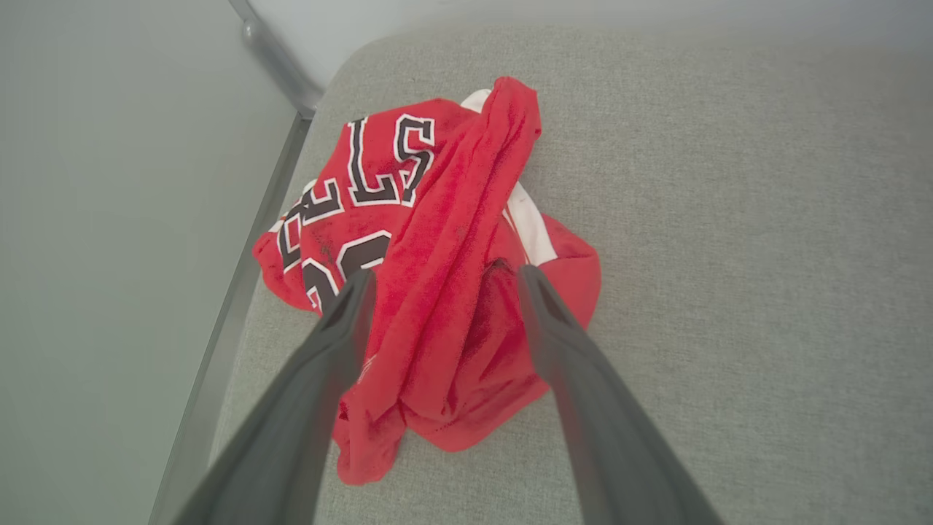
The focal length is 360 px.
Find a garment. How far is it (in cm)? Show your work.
Pixel: (416, 210)
Opposite edges: (372, 115), (492, 430)
Span in the image = √((492 − 372)² + (430 − 115)²) = 337 px
Real span ≈ 19.2 cm
Distance from the camera = focal length × real span / span in the image = 360 × 19.2 / 337 = 20.5 cm
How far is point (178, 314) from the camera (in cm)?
46.4
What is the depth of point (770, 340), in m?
0.202
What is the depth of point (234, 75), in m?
0.511
